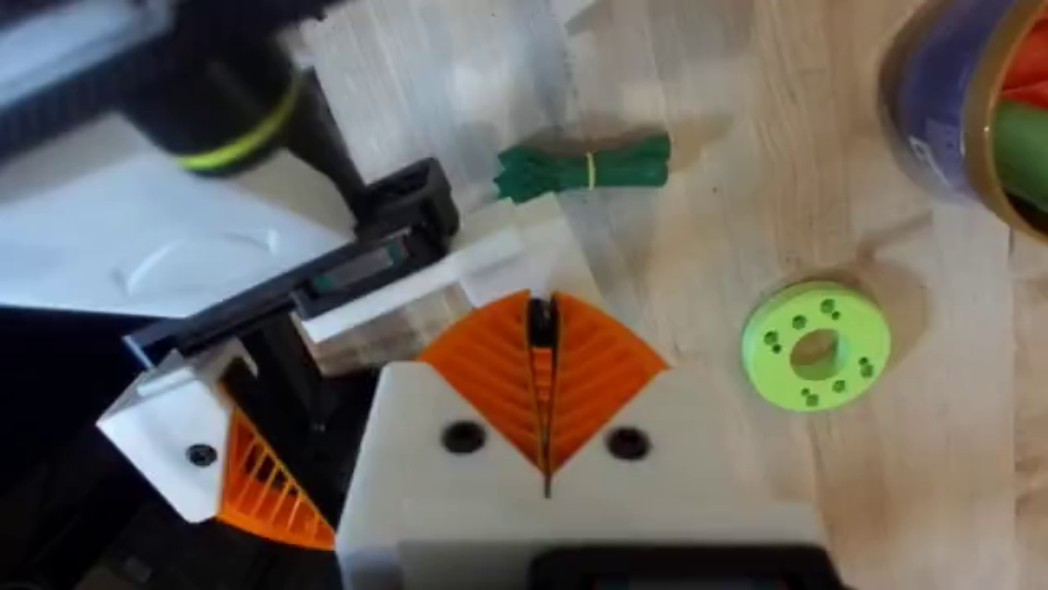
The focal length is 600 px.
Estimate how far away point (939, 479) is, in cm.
43.9
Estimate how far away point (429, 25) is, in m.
0.324
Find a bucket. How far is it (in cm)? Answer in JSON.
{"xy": [966, 99], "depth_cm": 25.5}
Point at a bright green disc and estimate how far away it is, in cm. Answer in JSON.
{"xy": [817, 346], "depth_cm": 39.7}
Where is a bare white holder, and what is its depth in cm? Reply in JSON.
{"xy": [493, 259], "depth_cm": 17.8}
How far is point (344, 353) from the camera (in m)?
0.406
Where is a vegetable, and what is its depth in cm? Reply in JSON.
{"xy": [582, 169], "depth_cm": 33.0}
